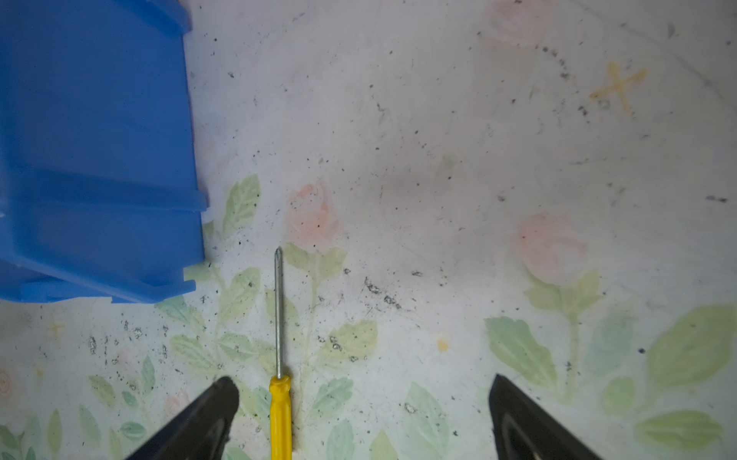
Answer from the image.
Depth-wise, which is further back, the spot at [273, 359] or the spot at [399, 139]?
the spot at [273, 359]
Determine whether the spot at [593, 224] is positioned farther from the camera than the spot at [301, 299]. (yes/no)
no
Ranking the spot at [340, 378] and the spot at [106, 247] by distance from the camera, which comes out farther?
the spot at [340, 378]
